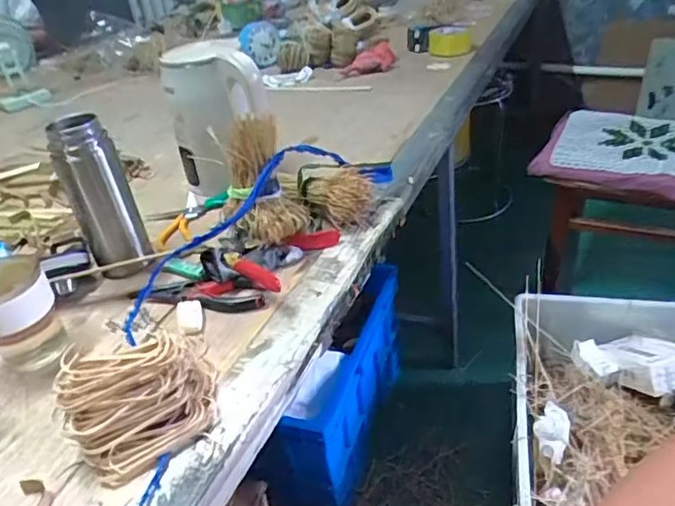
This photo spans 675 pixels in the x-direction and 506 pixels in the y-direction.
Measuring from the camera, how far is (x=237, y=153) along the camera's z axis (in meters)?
0.668

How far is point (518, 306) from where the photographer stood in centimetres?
118.1

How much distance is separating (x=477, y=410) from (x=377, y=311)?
0.353 m

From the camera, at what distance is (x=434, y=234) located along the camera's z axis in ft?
4.289

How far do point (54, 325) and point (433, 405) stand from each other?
940 mm

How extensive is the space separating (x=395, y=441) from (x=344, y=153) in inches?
25.63

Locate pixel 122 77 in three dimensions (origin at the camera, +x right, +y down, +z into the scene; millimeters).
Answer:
(-548, -448, 1375)

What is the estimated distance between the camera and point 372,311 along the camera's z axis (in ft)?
3.942

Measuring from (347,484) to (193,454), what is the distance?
0.646 metres

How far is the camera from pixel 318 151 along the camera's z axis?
735 millimetres

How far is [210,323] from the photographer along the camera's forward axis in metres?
0.627

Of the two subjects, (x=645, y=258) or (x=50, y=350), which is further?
(x=645, y=258)

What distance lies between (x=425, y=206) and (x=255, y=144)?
658mm

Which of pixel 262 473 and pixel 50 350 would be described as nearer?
pixel 50 350

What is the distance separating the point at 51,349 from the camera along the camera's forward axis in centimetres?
62.3

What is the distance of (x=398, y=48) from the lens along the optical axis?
1.200m

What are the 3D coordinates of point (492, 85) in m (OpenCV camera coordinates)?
(0.542, -0.588, 1.898)

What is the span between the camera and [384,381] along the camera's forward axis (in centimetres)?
123.8

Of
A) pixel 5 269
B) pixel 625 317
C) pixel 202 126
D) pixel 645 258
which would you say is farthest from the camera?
pixel 645 258

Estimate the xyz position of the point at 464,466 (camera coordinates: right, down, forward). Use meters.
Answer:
(0.274, 0.459, 1.182)

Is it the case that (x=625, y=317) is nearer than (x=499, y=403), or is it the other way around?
(x=625, y=317)

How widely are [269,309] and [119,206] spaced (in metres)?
0.239

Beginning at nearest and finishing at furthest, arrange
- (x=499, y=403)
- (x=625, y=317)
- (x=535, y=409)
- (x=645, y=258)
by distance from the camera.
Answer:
1. (x=535, y=409)
2. (x=625, y=317)
3. (x=499, y=403)
4. (x=645, y=258)
